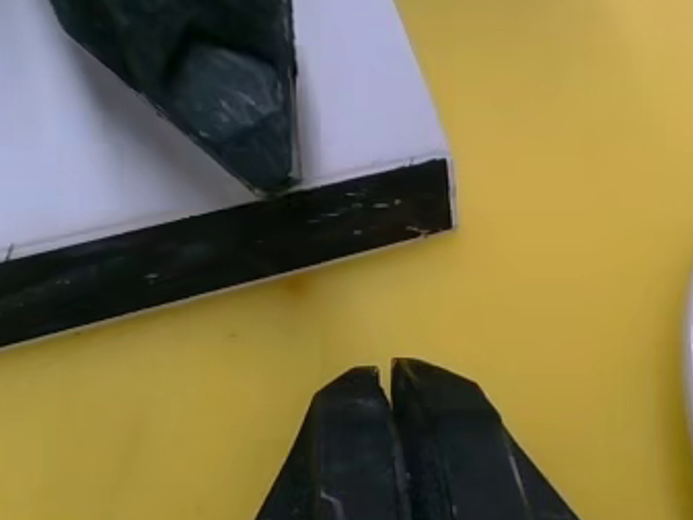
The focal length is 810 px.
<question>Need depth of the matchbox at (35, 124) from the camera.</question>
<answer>10.7 cm</answer>
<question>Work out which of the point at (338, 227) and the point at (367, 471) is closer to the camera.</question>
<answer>the point at (367, 471)</answer>
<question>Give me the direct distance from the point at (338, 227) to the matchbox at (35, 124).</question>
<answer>4.3 cm</answer>
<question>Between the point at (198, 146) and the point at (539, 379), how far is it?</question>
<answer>5.5 cm</answer>
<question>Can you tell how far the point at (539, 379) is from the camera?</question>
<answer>11.0 cm</answer>
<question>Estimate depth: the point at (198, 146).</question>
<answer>10.1 cm</answer>
